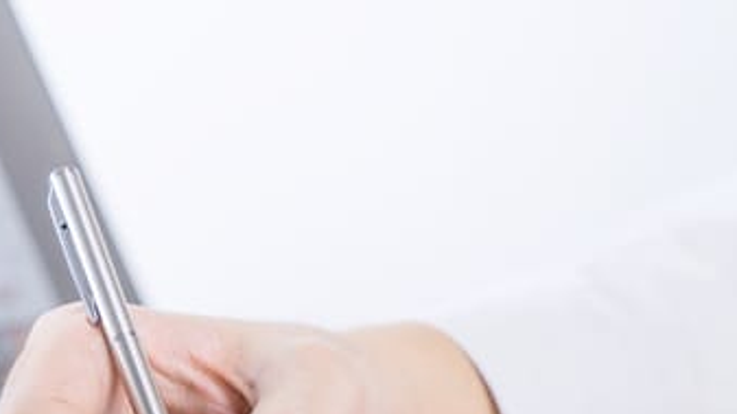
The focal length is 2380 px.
Question: What distance separates the pen clip from the camera? Report lengths in inches. Roughly is fine.
Answer: 25

Question: For the log: distance between the silver pen at 123,347 and the pen clip at 73,259? Report lengths in inches. Roughly is fine.
Answer: 1

